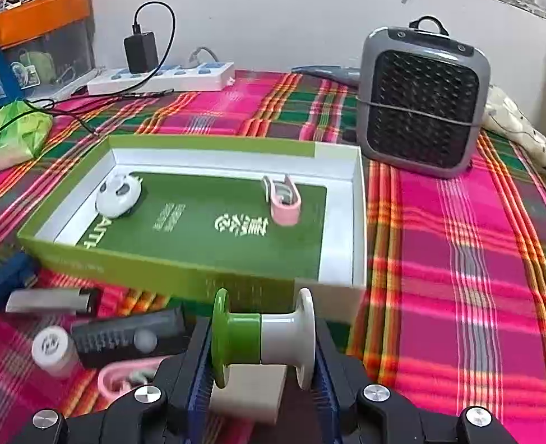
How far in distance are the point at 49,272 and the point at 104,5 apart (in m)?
0.689

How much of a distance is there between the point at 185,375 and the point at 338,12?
2.172ft

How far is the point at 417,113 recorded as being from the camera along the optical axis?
0.888 ft

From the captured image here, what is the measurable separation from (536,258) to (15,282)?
415mm

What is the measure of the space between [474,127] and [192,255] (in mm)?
257

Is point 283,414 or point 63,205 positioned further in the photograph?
point 63,205

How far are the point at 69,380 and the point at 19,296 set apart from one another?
0.262ft

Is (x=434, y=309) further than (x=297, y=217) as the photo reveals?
No

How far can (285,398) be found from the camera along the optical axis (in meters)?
0.160

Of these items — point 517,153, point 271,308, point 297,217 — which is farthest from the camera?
point 517,153

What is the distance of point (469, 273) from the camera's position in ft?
0.720

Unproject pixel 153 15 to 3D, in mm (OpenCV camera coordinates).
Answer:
(-249, -448, 614)

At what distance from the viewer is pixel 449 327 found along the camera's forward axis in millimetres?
187

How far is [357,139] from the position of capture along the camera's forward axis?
321 millimetres

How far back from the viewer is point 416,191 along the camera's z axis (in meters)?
0.287

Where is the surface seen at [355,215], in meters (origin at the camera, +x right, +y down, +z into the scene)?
(0.061, -0.005, 0.249)

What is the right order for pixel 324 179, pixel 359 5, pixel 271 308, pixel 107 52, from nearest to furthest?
pixel 271 308
pixel 324 179
pixel 359 5
pixel 107 52

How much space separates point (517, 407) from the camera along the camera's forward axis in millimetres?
141

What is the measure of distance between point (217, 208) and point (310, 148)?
0.091 meters

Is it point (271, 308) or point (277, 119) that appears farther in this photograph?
point (277, 119)

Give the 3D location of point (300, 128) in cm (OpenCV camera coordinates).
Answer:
(3.0, -10.1, 36.2)

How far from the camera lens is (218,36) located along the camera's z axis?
0.628 meters

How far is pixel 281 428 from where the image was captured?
0.148m
